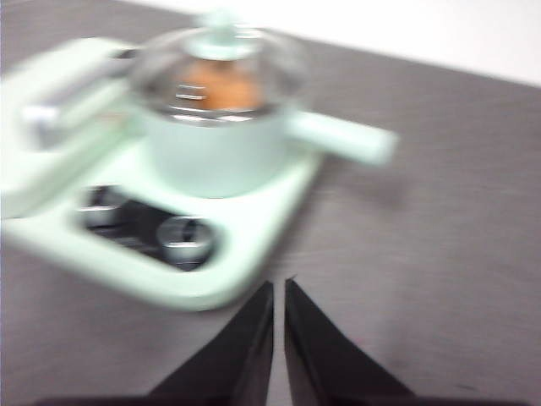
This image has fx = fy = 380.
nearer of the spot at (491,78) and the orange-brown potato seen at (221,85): orange-brown potato seen at (221,85)
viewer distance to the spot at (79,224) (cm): 31.3
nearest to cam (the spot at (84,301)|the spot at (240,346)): spot at (240,346)
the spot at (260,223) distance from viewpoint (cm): 32.5
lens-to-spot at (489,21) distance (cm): 59.6
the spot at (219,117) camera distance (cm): 28.5
